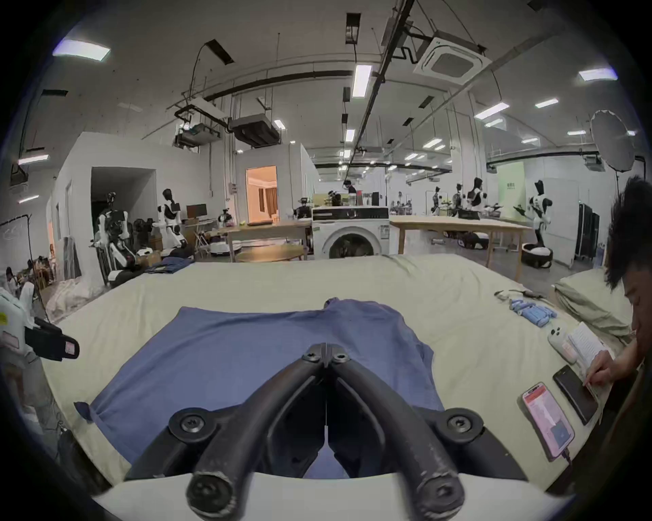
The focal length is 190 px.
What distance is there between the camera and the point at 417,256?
979mm

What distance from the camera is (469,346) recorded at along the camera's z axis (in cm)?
31.5

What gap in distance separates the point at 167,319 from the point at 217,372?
1.054ft

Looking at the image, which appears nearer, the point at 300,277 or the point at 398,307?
the point at 398,307

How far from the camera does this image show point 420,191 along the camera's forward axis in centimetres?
658.0

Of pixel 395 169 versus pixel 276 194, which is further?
pixel 395 169

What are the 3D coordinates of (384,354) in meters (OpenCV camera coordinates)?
(0.112, 0.180, 0.330)

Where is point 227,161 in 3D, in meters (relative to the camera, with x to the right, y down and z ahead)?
(-3.187, -3.221, 5.224)

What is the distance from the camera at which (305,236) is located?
167.0 centimetres

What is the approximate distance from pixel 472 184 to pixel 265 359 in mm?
7110

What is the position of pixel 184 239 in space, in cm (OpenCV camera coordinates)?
(-281.6, -41.9, 316.3)

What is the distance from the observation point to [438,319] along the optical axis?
429 millimetres

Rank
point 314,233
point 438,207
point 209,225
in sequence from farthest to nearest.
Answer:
point 438,207 > point 209,225 > point 314,233

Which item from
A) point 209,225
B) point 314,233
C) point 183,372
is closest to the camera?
point 183,372

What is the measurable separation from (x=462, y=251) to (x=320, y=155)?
7272mm

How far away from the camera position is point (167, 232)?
292.1cm

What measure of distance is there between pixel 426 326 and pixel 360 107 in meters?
8.740

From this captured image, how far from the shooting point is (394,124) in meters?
7.185

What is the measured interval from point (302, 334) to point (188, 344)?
27.8 centimetres

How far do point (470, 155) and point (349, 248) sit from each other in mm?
6411

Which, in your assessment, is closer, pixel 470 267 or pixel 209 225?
pixel 470 267

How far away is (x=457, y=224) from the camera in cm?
131.5

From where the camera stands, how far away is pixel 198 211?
461.9cm
